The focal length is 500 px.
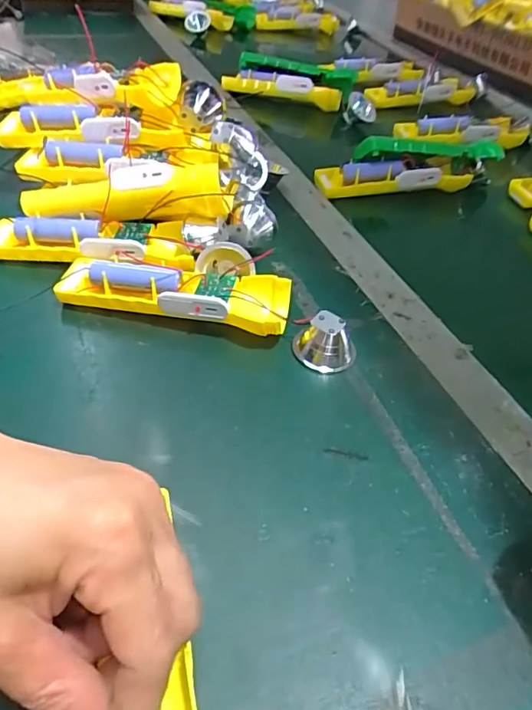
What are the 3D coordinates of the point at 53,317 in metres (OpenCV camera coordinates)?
(-0.154, -0.027, 0.361)

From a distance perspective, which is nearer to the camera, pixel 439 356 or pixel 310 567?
pixel 310 567

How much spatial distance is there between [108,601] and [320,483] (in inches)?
6.20

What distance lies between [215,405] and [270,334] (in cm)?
7.1

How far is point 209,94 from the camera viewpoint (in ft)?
1.38

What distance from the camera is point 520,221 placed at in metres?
0.56

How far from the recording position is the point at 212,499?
10.64 inches

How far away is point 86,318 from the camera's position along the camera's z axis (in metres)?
0.36

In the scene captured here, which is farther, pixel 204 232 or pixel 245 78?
pixel 245 78

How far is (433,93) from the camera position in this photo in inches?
29.51

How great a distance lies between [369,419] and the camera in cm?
31.6

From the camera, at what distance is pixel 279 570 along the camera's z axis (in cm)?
24.7

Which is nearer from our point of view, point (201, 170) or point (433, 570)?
point (433, 570)

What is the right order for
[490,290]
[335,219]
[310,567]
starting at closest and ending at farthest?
[310,567] < [335,219] < [490,290]

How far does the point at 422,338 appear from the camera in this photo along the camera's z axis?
0.38 meters

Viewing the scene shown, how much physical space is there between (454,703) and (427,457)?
0.12 meters

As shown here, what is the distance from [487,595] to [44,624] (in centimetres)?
20.4

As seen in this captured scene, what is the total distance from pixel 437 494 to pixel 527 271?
41.9 cm

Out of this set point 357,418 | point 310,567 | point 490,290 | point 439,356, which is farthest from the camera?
point 490,290

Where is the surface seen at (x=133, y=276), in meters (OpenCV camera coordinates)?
(-0.095, -0.056, 0.355)

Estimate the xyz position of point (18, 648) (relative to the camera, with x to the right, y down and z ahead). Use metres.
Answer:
(-0.074, 0.087, 0.148)

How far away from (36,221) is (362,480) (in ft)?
1.01

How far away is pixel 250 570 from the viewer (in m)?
0.24
